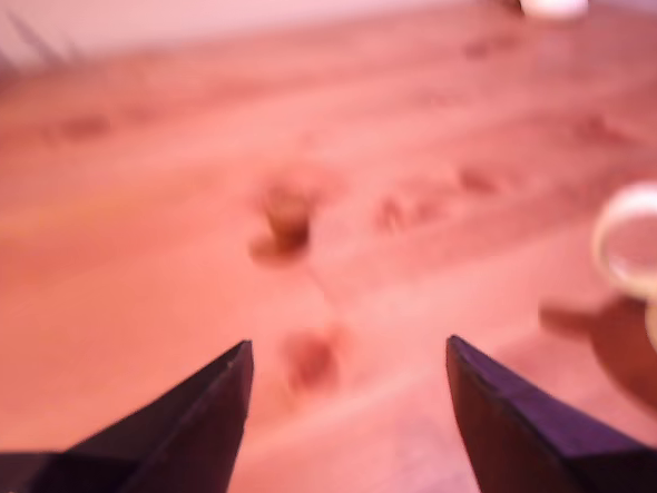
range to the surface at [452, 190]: 35 centimetres
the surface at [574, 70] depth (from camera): 51 centimetres
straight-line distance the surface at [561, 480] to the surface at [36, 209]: 36 centimetres
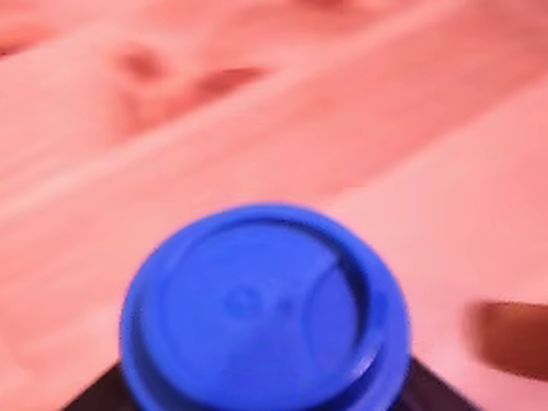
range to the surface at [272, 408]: 10 centimetres
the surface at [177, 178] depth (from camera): 22 centimetres
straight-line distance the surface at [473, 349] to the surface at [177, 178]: 8 centimetres
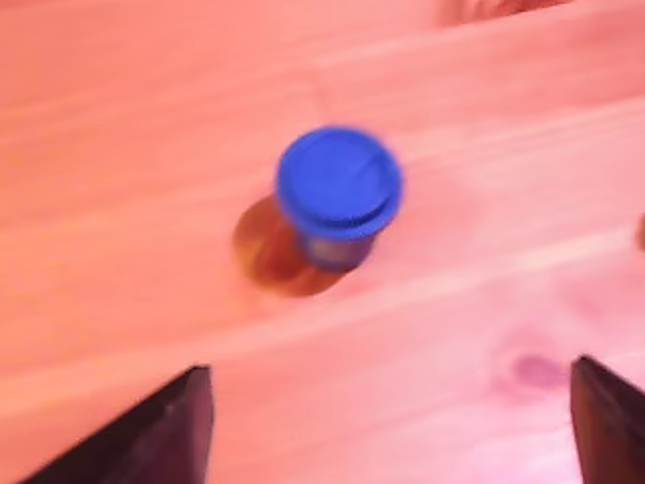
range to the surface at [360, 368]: 27 centimetres
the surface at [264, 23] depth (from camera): 33 centimetres
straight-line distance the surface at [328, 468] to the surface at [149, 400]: 15 centimetres
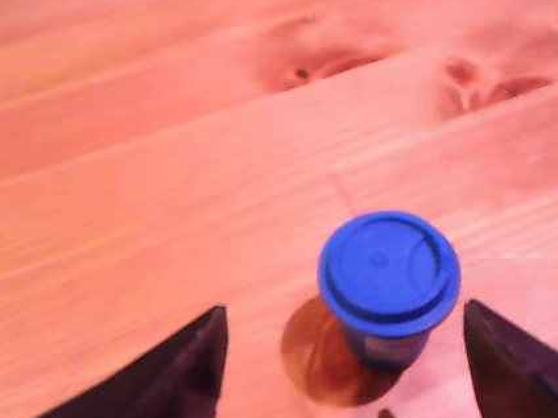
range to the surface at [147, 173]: 24 centimetres
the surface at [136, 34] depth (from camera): 29 centimetres
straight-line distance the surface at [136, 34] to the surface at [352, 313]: 20 centimetres
